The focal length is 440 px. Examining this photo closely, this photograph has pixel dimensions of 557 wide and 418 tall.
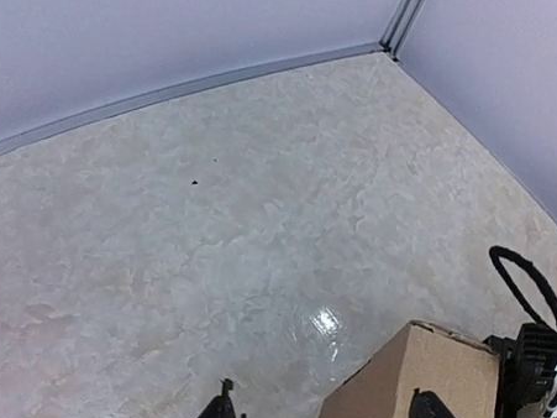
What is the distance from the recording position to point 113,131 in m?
0.489

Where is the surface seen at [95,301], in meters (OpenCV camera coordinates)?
(-0.167, 0.084, 0.369)

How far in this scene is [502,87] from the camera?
0.665m

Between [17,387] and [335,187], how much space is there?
1.320ft

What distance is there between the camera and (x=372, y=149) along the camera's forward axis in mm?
578

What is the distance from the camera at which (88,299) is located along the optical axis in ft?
1.208

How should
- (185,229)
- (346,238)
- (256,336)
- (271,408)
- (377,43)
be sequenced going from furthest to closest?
(377,43) → (346,238) → (185,229) → (256,336) → (271,408)

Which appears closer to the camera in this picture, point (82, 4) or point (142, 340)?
point (142, 340)

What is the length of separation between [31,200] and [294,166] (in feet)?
1.003

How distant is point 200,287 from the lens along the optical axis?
0.405 m

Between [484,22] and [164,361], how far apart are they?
27.52 inches

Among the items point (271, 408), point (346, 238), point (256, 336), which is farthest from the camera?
point (346, 238)

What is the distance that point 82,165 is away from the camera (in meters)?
0.451

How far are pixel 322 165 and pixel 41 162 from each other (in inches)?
13.24

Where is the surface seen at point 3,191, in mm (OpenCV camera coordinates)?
(-297, -17, 406)

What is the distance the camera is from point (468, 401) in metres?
0.201

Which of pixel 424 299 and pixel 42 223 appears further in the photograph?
pixel 424 299

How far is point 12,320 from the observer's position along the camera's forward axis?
0.336 meters

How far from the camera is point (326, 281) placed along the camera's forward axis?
440mm

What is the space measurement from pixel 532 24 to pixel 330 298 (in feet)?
1.778

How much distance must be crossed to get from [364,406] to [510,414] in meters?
0.099

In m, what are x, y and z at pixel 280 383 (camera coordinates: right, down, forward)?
(0.000, 0.155, 0.366)

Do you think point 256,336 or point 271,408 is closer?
point 271,408
